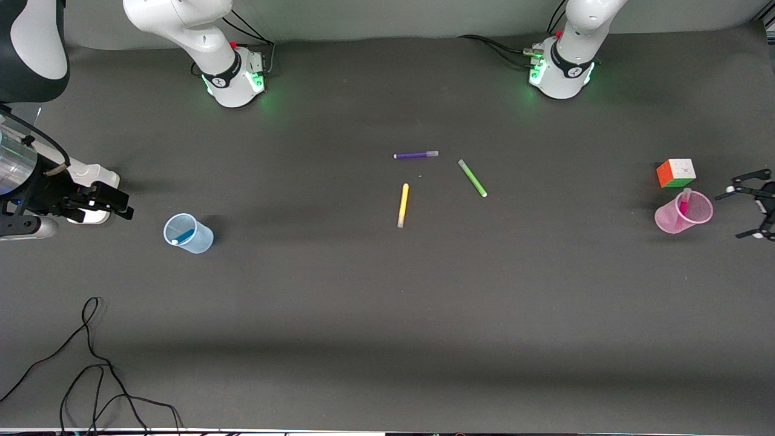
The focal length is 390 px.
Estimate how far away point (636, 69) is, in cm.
125.8
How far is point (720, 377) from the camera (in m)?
0.931
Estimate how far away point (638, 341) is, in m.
0.969
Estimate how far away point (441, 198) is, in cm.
112.8
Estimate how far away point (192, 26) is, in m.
1.039
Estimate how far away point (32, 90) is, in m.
0.451
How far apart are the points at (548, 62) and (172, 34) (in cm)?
102.5
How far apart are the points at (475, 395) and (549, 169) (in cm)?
65.2
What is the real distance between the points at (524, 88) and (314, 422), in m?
1.121
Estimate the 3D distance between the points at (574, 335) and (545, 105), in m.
0.683
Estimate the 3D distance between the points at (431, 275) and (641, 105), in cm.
84.1
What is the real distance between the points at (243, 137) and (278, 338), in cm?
62.0
